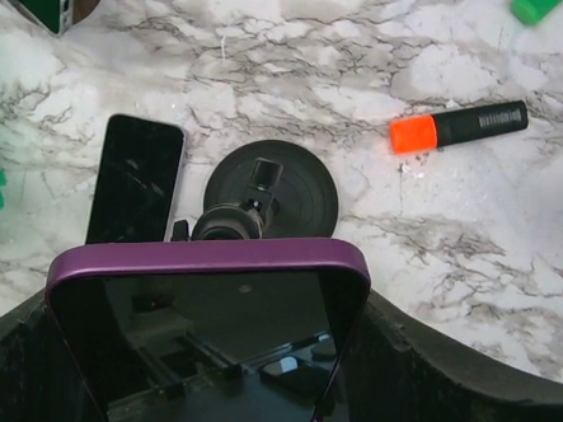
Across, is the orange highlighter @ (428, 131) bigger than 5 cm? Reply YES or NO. NO
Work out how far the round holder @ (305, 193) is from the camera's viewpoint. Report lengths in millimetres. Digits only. 407
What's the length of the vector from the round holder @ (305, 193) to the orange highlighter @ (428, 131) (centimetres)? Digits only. 10.9
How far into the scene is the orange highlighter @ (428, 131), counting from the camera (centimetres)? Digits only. 39.4
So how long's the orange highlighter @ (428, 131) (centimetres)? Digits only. 10.7
